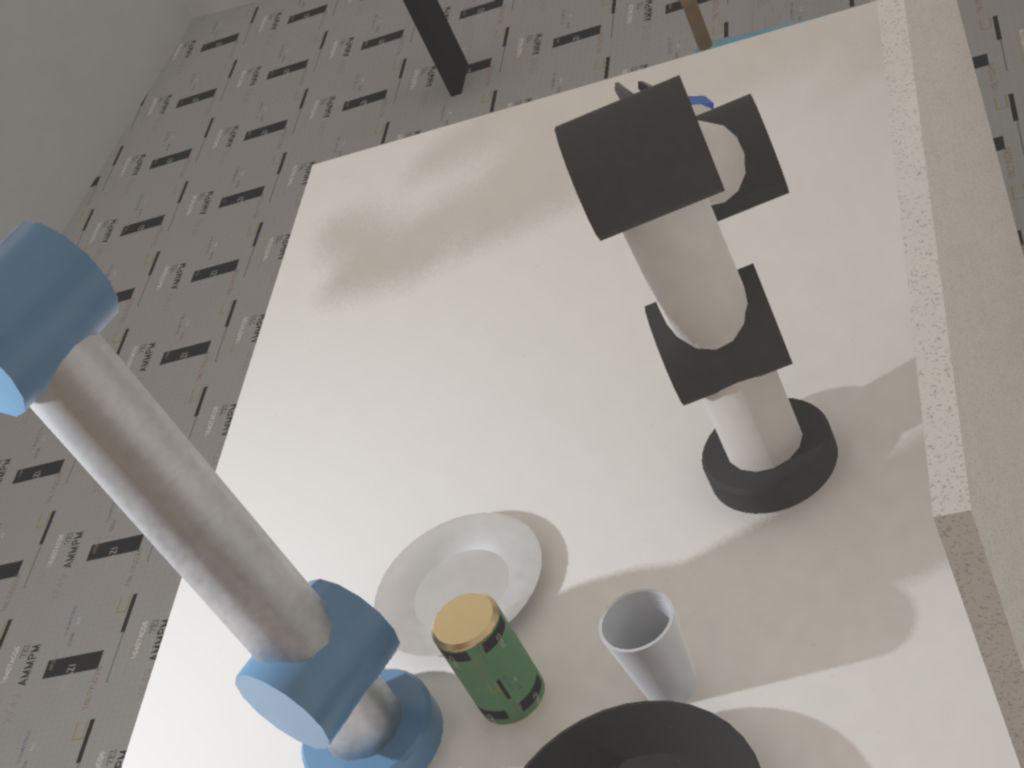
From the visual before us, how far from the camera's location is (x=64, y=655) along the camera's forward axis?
3.35 meters

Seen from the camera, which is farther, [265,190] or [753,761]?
[265,190]

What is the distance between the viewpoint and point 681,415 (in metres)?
1.79

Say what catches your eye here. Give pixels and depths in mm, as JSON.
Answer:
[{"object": "can", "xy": [488, 658], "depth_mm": 1511}]

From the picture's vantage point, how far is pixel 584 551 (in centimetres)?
169.9

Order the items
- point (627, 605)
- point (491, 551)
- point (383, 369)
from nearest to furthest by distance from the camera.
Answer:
point (627, 605)
point (491, 551)
point (383, 369)

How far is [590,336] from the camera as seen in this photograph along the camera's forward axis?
1.95 m

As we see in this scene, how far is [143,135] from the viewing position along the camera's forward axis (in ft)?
16.16

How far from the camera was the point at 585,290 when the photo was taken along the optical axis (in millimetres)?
2014

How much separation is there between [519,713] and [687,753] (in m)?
0.17

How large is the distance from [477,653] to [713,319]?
0.36 metres

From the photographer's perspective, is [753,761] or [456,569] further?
[456,569]

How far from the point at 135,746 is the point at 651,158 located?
0.86 metres

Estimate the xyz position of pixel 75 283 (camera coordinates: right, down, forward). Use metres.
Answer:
(-0.335, -0.077, 1.298)

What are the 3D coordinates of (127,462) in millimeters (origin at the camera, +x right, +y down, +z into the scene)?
(-308, 63, 1357)

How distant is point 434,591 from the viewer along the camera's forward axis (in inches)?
68.35

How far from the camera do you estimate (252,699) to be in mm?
1531

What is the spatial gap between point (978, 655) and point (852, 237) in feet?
1.99
